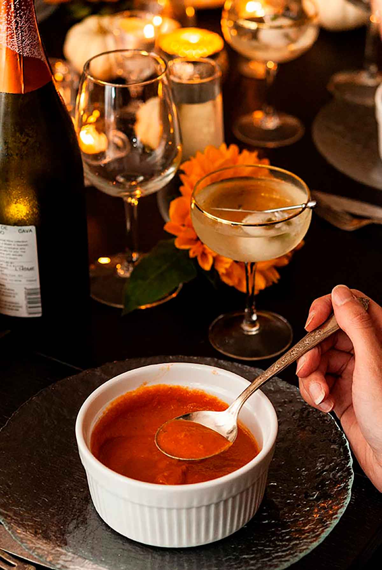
the white ramekin at (178, 501) grasp width (meters) ... 0.117
the glass candle holder at (198, 102) distance from lens (meters) ... 1.071
the silver spoon at (232, 411) depth estimate (meters) ... 0.828
length estimate for the coupe glass foot at (251, 342) (meters) ... 0.064
farther one between the coupe glass foot at (251, 342) and the white ramekin at (178, 501) ... coupe glass foot
